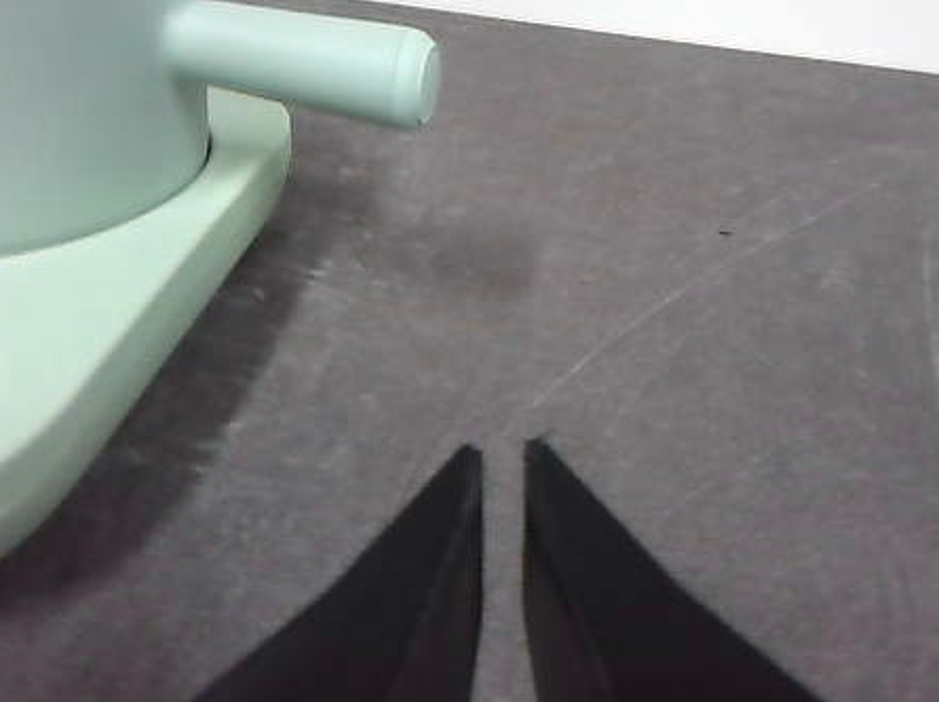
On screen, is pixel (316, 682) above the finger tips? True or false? False.
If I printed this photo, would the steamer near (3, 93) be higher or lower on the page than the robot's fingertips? The steamer near (3, 93) is higher in the photo.
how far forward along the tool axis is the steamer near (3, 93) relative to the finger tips I'd say 159 millimetres.
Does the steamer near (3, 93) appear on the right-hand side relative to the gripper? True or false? false
